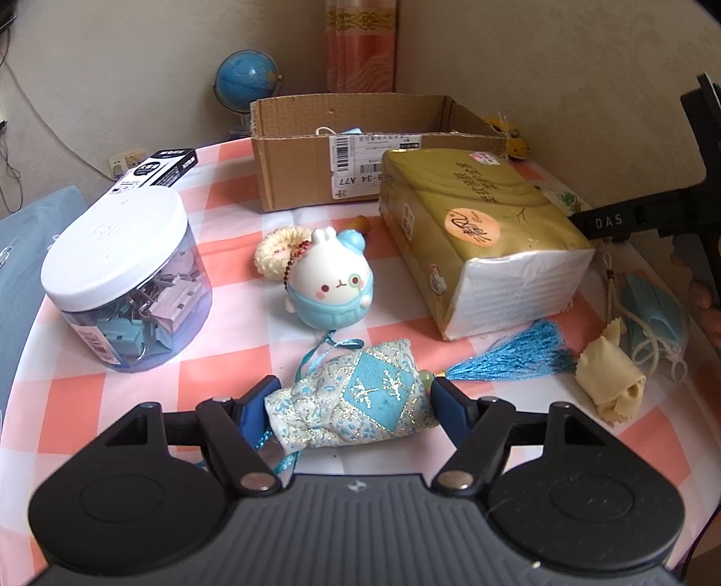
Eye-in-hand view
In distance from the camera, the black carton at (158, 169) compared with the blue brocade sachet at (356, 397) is farther.
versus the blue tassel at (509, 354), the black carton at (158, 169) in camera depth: farther
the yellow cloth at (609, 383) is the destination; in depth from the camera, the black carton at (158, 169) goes closer
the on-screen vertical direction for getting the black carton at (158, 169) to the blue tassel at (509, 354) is down
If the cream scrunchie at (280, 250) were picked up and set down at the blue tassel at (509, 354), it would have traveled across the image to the right.
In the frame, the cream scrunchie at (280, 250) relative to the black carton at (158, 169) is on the right.
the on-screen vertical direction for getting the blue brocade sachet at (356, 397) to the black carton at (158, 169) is up
